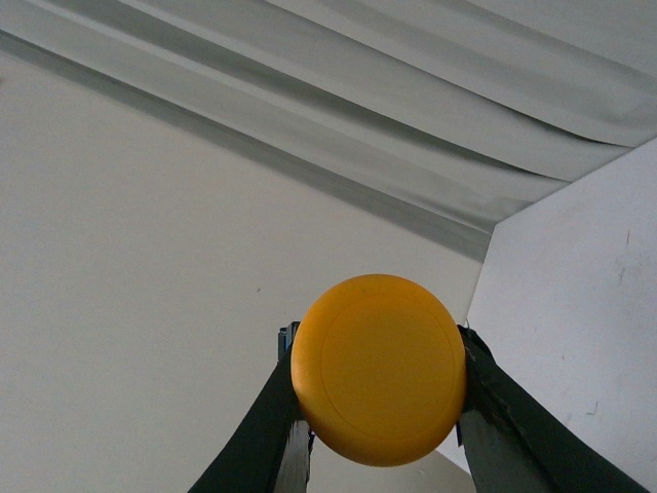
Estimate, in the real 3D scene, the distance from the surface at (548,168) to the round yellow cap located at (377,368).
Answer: around 65.2cm
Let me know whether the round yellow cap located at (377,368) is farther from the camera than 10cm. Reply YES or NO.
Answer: NO
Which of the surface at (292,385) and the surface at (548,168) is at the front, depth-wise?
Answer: the surface at (292,385)
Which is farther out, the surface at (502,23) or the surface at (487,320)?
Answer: the surface at (487,320)
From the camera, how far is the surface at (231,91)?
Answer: around 67.5cm
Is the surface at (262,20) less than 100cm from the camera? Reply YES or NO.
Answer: YES
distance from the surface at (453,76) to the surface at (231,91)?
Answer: around 36.6cm
